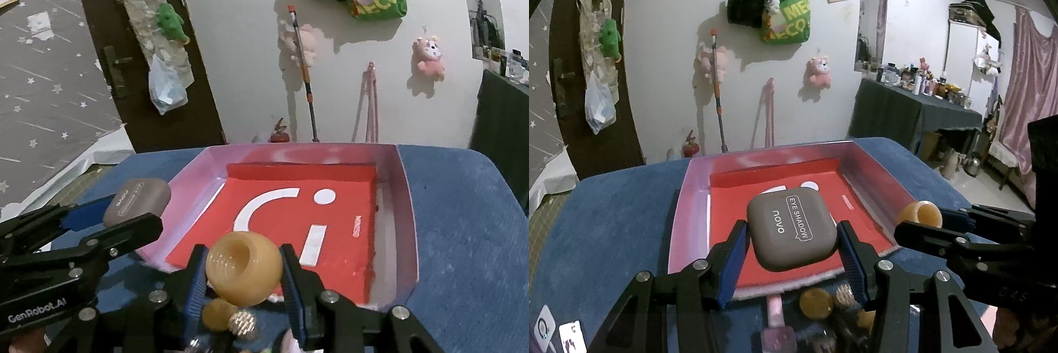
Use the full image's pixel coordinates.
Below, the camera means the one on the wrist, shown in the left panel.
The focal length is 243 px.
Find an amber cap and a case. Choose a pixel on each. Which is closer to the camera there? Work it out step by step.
Amber cap: at (244, 267), depth ~ 10.4 cm
Case: at (137, 200), depth ~ 15.8 cm
Depths: 10.4 < 15.8
Answer: amber cap
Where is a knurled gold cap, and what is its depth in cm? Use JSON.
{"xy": [241, 324], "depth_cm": 19.4}
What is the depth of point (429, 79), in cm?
98.9
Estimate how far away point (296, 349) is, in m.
0.166
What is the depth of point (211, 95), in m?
1.626
